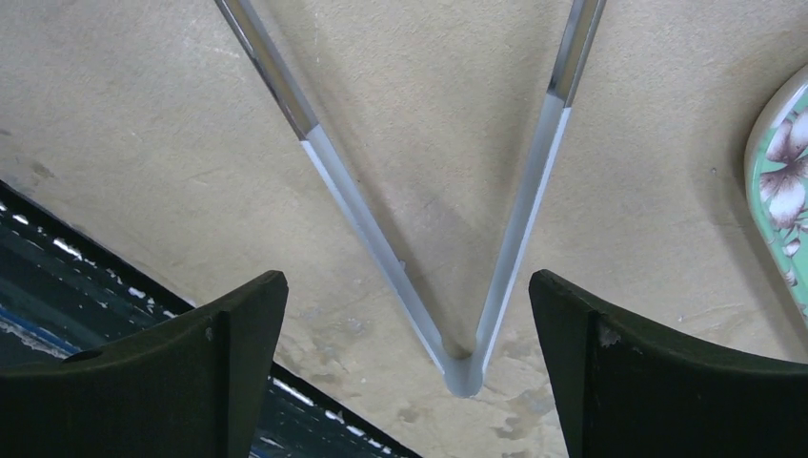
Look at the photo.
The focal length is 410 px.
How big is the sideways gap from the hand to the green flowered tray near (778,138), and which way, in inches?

right 5.7 inches

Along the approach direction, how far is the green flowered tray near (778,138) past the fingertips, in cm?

~4.6 centimeters

